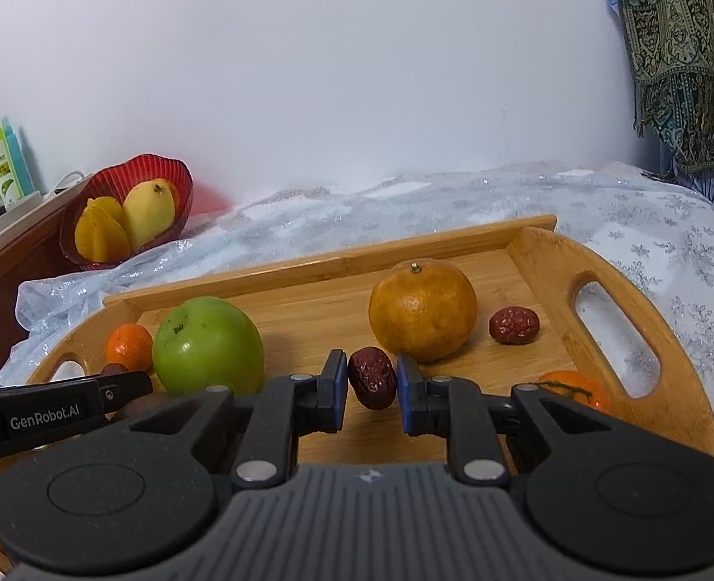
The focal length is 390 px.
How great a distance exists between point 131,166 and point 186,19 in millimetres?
252

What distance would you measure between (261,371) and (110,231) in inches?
13.70

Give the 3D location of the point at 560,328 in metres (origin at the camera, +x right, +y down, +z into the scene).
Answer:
(0.110, 0.022, 0.189)

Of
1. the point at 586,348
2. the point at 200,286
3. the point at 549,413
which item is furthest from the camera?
the point at 200,286

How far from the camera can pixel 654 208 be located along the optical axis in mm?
303

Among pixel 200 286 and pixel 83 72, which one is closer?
pixel 200 286

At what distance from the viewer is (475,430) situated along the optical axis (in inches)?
2.84

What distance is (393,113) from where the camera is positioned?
1.759 feet

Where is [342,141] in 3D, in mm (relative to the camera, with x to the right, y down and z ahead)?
(-23, -226, 565)

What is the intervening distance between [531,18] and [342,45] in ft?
0.959

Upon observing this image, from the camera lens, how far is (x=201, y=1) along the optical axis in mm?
439

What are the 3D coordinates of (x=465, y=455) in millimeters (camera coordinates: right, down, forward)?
(19, 30, 63)

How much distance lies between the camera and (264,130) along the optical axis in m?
0.559

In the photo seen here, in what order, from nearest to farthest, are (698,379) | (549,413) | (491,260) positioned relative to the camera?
(549,413) < (698,379) < (491,260)

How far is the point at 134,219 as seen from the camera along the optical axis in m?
0.425

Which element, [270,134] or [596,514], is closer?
[596,514]

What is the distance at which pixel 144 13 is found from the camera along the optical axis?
1.452ft

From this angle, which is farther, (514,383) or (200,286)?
(200,286)

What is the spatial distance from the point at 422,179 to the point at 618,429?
20.14 inches

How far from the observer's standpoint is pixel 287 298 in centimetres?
27.5

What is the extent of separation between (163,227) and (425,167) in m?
0.395

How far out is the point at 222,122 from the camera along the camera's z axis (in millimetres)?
551

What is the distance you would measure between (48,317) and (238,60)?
1.463 feet
